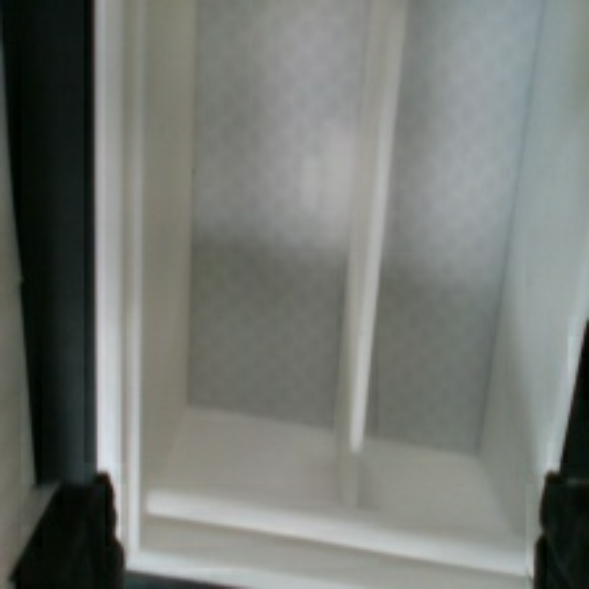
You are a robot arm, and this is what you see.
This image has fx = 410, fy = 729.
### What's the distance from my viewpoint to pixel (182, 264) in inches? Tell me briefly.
The z-distance from the camera to pixel (182, 264) is 6.0 in.

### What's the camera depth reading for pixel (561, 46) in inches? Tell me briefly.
The distance from the camera to pixel (561, 46) is 5.6 in.

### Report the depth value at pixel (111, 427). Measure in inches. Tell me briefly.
The depth of pixel (111, 427) is 4.3 in.

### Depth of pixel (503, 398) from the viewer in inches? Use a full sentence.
The estimated depth of pixel (503, 398) from the camera is 6.4 in.

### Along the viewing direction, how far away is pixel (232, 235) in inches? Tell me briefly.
The camera is separated from pixel (232, 235) by 6.4 in.

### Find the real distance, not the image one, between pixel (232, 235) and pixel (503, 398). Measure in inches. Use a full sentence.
The actual distance between pixel (232, 235) and pixel (503, 398) is close to 4.4 in.

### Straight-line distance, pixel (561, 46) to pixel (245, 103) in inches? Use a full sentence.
Measured point to point, pixel (561, 46) and pixel (245, 103) are 4.4 in apart.

